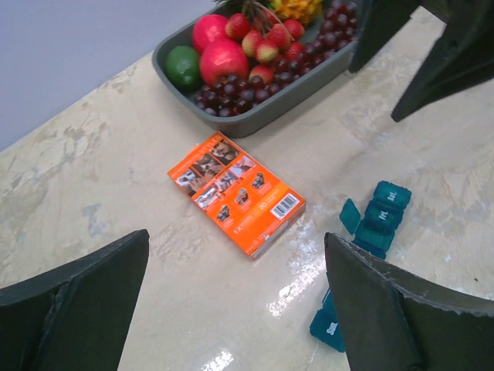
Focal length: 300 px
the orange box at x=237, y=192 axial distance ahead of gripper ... 0.176 metres.
